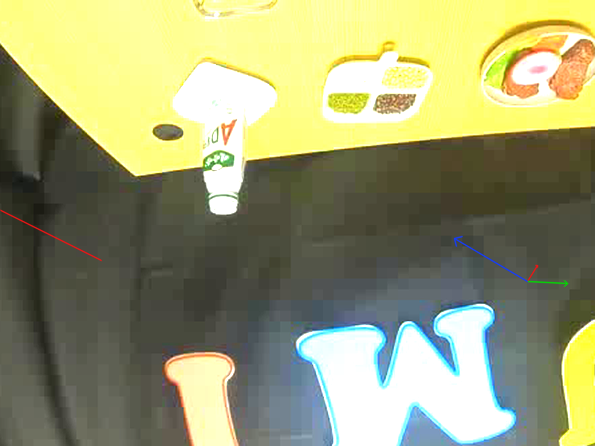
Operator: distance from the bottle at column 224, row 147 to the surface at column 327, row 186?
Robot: 32.1 centimetres
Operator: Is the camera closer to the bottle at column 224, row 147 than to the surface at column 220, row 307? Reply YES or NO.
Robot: YES
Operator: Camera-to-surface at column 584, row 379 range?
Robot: 64.4 centimetres
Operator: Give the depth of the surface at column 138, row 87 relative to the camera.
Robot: 58.7 centimetres
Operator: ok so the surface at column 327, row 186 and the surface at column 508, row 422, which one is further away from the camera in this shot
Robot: the surface at column 327, row 186
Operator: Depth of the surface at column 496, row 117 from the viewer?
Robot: 72.9 centimetres
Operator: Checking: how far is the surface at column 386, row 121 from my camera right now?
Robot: 69.8 centimetres
